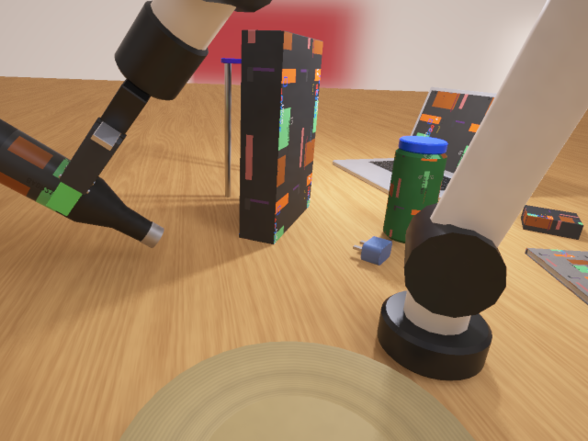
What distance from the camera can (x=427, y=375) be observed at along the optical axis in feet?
1.118

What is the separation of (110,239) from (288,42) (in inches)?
14.32

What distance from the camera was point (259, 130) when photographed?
1.708ft

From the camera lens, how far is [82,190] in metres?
0.380

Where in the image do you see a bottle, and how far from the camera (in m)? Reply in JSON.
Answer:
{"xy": [39, 173], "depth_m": 0.403}

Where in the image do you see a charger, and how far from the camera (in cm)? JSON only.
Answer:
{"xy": [375, 250], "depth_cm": 52.7}

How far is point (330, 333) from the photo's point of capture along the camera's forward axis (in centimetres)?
39.2

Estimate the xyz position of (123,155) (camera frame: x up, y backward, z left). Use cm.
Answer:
(17.4, -102.7, 45.6)

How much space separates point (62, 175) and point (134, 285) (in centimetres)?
14.7

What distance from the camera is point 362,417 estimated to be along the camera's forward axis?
296 millimetres

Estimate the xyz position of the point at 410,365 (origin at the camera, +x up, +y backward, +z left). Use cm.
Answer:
(-12.5, -34.6, -10.0)

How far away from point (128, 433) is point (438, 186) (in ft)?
1.615

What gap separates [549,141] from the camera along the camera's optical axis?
0.911 feet

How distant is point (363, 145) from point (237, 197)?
72.0 cm

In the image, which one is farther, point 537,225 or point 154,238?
point 537,225

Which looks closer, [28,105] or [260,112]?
[260,112]

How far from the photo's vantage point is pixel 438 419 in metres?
0.288

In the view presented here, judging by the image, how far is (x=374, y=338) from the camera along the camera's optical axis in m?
0.390

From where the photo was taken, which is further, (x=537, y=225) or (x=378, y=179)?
(x=378, y=179)

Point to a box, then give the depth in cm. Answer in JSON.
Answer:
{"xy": [277, 130], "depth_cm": 51.3}
